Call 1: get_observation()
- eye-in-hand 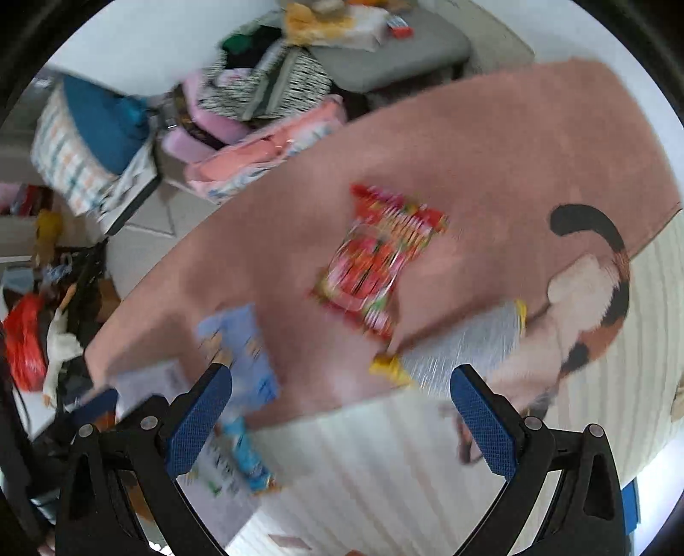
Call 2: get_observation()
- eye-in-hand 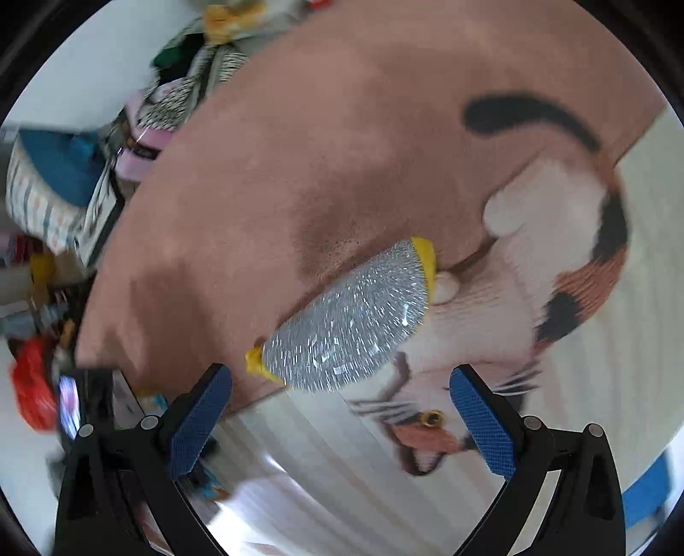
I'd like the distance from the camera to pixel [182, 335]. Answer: 19.9 cm
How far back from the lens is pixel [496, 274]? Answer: 13.3 cm
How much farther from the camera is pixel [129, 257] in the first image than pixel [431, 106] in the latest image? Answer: 111.9 cm
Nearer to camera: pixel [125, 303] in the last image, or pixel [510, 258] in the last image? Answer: pixel [510, 258] in the last image
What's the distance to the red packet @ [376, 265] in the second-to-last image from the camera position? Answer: 18.6 cm
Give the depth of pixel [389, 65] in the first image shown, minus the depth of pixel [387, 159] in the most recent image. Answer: 30.1 cm
